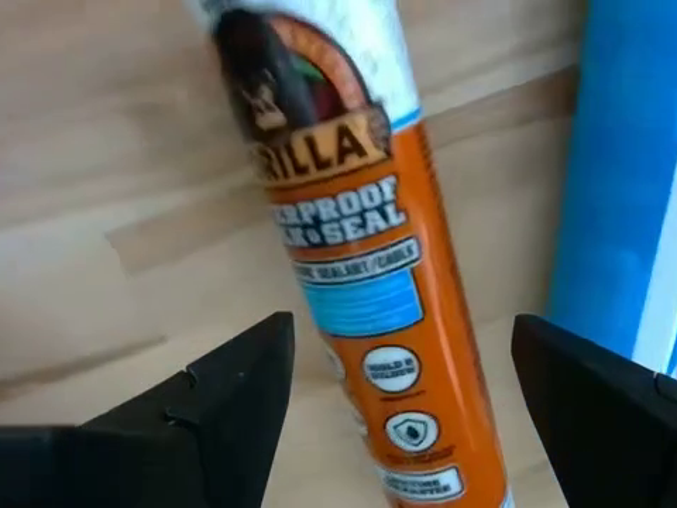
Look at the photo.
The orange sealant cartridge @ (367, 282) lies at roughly 12.6 centimetres from the camera.
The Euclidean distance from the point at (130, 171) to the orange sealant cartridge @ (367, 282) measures 8.5 centimetres.
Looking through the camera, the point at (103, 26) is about 13.5 centimetres away.
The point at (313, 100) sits 10.8 centimetres from the camera.
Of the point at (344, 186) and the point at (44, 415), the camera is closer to the point at (344, 186).
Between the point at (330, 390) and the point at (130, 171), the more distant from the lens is the point at (330, 390).
